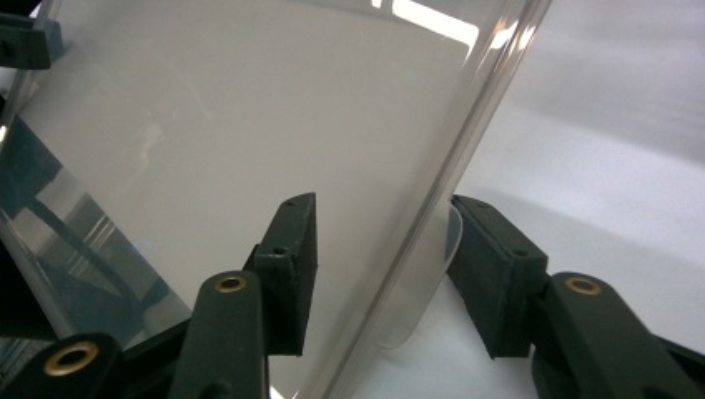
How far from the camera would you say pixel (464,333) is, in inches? Roughly 4 inches
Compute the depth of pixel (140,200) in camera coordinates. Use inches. Roughly 7 inches
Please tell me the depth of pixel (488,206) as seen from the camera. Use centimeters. Roughly 9 centimeters
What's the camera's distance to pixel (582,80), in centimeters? Roughly 12 centimeters
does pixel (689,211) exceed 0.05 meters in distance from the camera Yes
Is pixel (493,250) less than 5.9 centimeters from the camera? No
